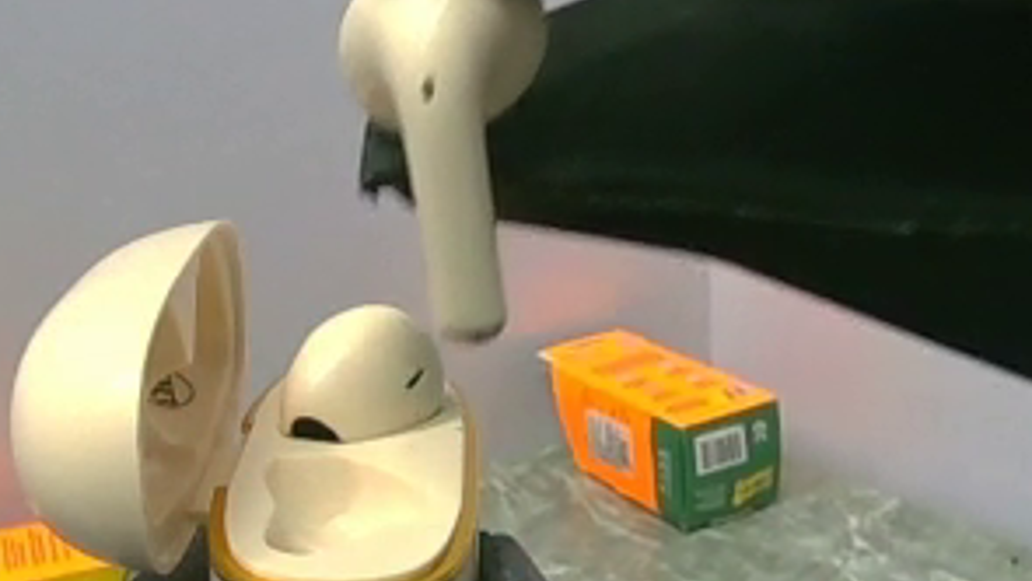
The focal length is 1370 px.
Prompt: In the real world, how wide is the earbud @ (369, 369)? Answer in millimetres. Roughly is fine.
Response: 15 millimetres

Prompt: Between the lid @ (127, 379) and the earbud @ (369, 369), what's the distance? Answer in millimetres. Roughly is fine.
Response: 28 millimetres

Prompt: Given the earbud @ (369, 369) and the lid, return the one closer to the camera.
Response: the lid

